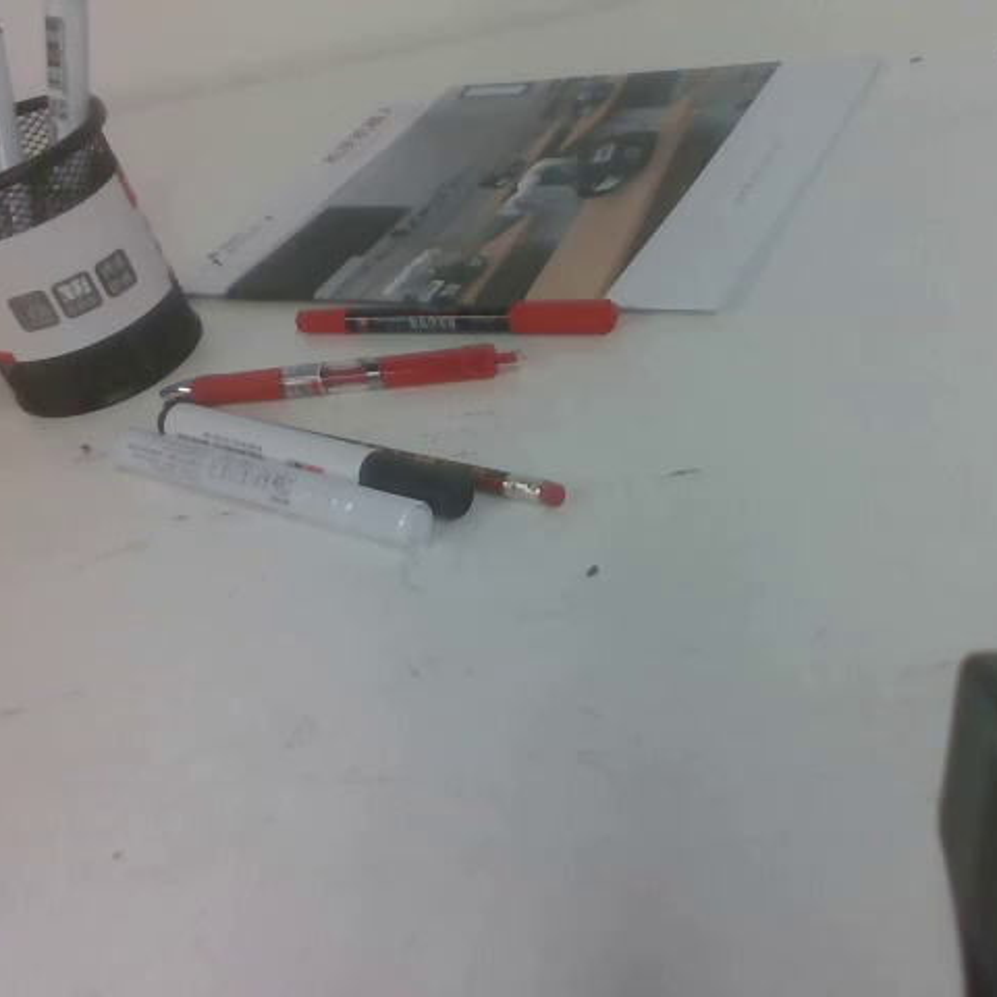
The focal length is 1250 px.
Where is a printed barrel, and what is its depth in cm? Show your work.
Location: (46, 250)
Opposite edges: (4, 171), (110, 403)
Size in the image = √((110 − 4)² + (403 − 171)²) = 255 px
Physical size ≈ 10.1 cm
Depth = focal length × physical size / size in the image = 1250 × 10.1 / 255 = 49.5 cm
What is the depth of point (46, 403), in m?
0.526
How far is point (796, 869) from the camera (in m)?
0.274
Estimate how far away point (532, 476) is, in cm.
41.2
